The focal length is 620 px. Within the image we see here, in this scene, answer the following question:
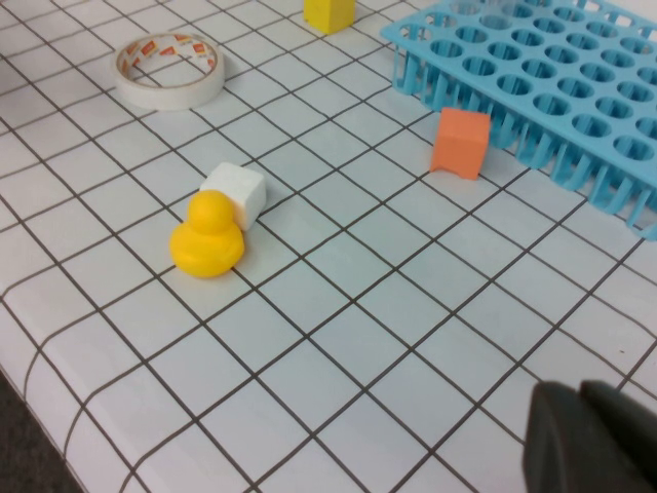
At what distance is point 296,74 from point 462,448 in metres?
0.375

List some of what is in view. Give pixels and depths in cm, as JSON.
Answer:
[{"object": "white block", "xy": [234, 190], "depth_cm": 41.2}, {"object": "yellow duck", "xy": [206, 237], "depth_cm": 38.7}]

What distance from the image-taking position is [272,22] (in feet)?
2.057

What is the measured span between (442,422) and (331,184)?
20.2 centimetres

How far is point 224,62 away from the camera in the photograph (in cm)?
57.6

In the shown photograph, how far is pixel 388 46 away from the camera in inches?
24.01

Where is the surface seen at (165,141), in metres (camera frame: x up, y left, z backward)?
(0.090, 0.123, -0.495)

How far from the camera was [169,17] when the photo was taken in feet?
2.029

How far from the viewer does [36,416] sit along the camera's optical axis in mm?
355

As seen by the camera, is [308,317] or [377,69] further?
[377,69]

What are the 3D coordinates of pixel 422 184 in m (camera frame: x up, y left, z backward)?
(0.052, -0.077, -0.465)

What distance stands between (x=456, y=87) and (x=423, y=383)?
27.2cm

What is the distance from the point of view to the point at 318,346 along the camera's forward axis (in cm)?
36.1

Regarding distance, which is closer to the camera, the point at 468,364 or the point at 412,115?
the point at 468,364

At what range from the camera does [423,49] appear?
520 millimetres

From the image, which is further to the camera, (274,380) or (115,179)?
(115,179)

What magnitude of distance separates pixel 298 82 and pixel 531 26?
20.6 centimetres

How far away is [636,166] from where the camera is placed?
401mm
